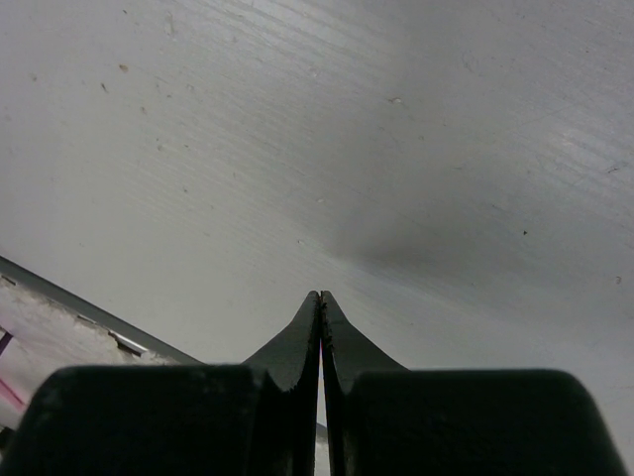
Report the point-to-point distance between the spot at pixel [457, 247] and the spot at pixel [444, 259]. (Unit: millimetres)
Answer: 7 millimetres
Report the point-to-point distance between the spot at pixel [372, 240] and the spot at pixel [445, 141]. (Unit: millimetres)
Answer: 48 millimetres
Report the point-to-point distance between the spot at pixel [467, 239] and the spot at pixel [369, 217]. (Unit: millimetres)
Answer: 36 millimetres
The spot at pixel [282, 150] is it farther from camera than the spot at pixel [445, 141]? Return a boolean.
Answer: true
What is the distance between the camera and the spot at pixel [457, 247]? (Unit: millimetres)
Answer: 141 millimetres
distance from camera to the spot at pixel [369, 217]? (Unit: millimetres)
Answer: 146 millimetres
